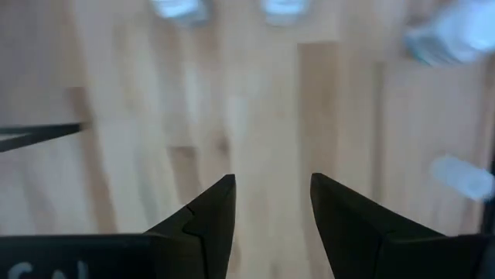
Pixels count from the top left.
how far left right up down to get on the white bottle @ (451, 41)
Answer in cm. Roughly is fine. right: 17, then up: 6
Work out how far the white bottle @ (451, 41) is from the camera's viewpoint. Answer in cm. Roughly is fine. 22
